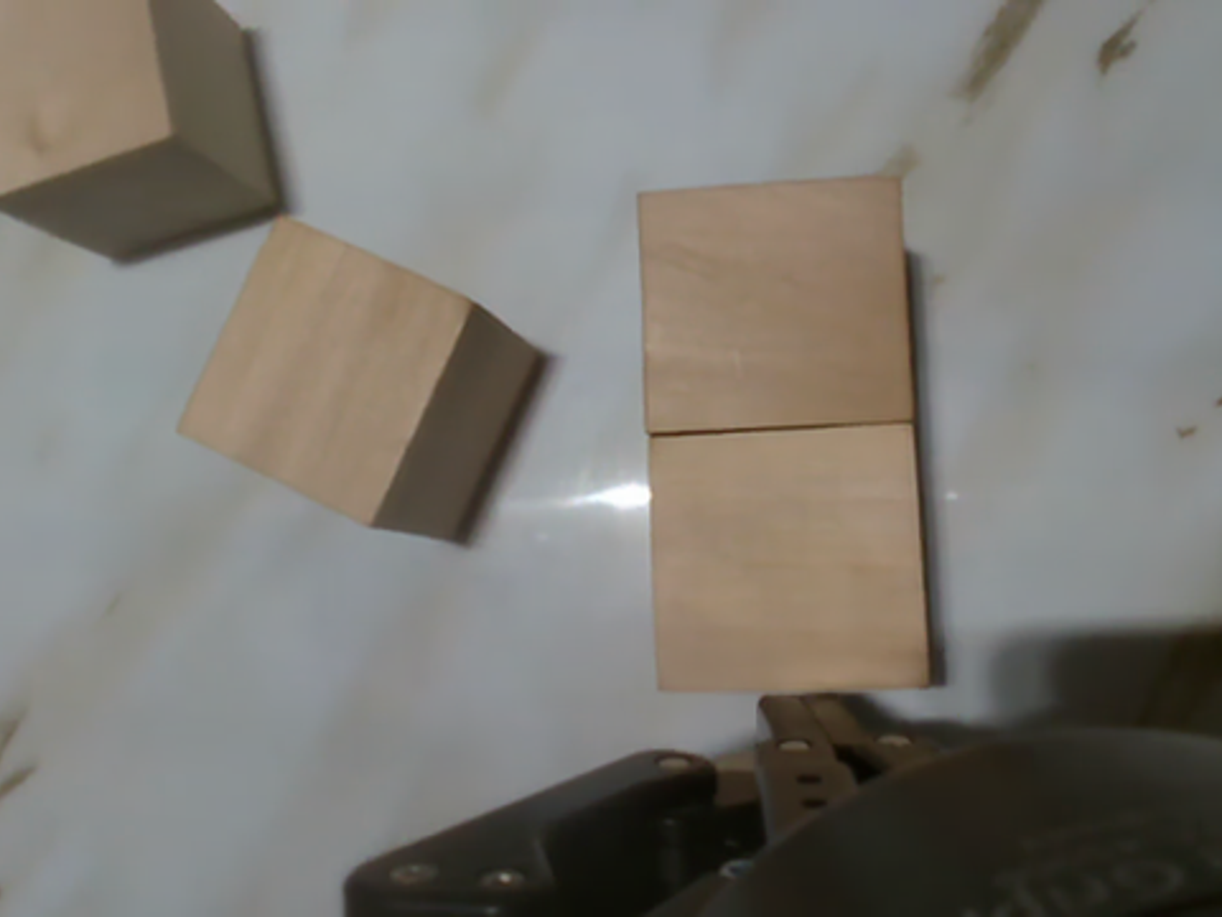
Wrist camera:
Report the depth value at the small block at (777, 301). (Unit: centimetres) ~21.7 cm.
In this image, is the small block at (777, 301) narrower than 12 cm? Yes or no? Yes.
